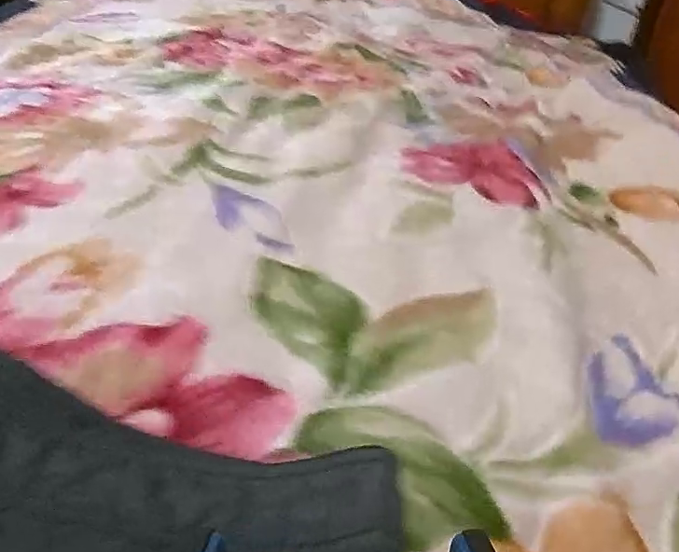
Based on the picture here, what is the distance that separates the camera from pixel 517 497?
0.216 meters

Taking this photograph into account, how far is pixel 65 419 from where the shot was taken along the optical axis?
0.193m

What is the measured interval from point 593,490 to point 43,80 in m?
0.647

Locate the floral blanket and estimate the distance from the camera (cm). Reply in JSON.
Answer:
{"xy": [341, 210], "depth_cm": 38.7}

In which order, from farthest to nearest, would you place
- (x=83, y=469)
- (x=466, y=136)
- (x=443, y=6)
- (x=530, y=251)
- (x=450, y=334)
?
(x=443, y=6) > (x=466, y=136) > (x=530, y=251) > (x=450, y=334) > (x=83, y=469)

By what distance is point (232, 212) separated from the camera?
1.223 feet

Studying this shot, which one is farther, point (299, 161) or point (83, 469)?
point (299, 161)

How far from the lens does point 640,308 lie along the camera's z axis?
0.336 metres

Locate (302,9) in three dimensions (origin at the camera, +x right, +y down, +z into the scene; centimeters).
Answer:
(-6.5, -48.9, 100.5)

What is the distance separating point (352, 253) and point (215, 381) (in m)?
0.126

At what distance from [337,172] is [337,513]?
29.5cm

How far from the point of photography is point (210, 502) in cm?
17.7

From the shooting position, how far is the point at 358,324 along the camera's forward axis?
0.965 ft

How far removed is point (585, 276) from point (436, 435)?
17.6 centimetres

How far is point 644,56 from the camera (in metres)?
1.165

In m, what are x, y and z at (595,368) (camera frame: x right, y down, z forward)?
(0.133, 0.043, 0.286)

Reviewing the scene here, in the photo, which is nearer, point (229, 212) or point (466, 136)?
point (229, 212)

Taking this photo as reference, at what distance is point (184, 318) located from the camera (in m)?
0.285
